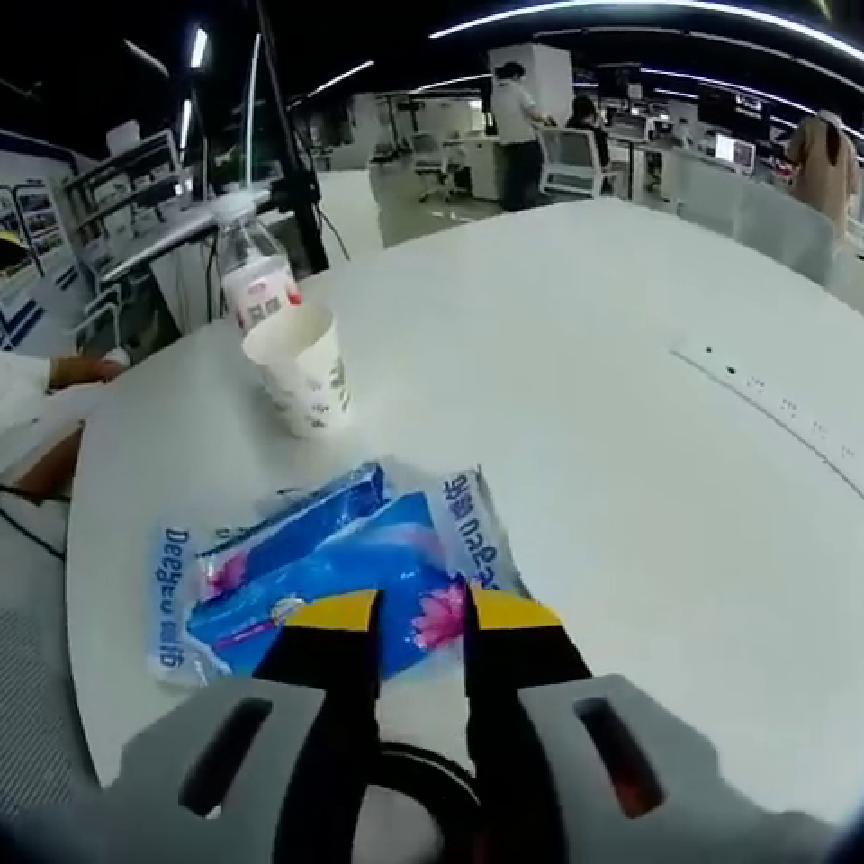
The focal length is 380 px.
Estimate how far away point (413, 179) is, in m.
4.276
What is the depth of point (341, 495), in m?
0.201
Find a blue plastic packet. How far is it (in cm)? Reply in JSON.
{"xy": [391, 553], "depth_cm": 17.0}
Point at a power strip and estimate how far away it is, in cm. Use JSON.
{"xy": [708, 355], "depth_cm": 28.7}
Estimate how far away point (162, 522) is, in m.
0.238
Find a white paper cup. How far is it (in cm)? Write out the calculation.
Location: (308, 413)
Edge pixels: (268, 392), (339, 353)
Size in pixels = √((339 - 268)² + (392 - 353)²) = 81 px
True size ≈ 5.3 cm
Depth = focal length × true size / size in pixels = 380 × 5.3 / 81 = 24.9 cm
